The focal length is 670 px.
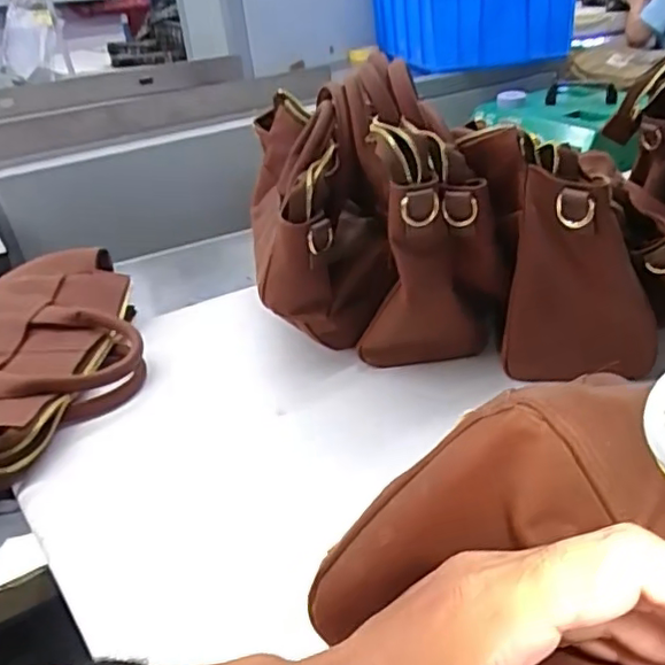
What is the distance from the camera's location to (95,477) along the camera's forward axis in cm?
51.4

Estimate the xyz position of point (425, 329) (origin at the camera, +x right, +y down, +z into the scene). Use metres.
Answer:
(0.077, -0.003, 0.551)

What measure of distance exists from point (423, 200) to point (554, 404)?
0.926 ft

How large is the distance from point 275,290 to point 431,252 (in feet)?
0.437

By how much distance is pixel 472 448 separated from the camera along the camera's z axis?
225 millimetres

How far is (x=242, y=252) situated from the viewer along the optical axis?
91.2cm

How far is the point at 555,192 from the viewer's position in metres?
0.472

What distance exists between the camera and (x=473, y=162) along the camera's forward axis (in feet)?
1.741

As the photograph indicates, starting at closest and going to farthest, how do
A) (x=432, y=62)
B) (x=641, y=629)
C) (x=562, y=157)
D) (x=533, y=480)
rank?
(x=641, y=629) → (x=533, y=480) → (x=562, y=157) → (x=432, y=62)

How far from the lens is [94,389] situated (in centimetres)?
56.8

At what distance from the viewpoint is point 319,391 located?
561 millimetres

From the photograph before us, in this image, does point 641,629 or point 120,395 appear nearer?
point 641,629

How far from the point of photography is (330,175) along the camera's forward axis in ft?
1.847

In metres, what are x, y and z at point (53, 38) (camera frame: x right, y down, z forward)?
(-0.770, -0.815, 2.000)

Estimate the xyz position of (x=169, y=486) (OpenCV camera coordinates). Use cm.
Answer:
(-12.1, 11.6, 51.4)

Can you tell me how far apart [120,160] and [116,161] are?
1.0 centimetres

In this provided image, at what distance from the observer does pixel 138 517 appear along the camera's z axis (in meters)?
0.499

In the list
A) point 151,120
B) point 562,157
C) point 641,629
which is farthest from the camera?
point 151,120

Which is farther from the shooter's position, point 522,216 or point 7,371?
point 7,371

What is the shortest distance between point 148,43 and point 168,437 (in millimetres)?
2086

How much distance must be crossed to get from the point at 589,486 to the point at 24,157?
3.597ft

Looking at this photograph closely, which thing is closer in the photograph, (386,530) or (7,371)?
(386,530)

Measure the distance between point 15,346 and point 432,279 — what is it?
0.369 metres
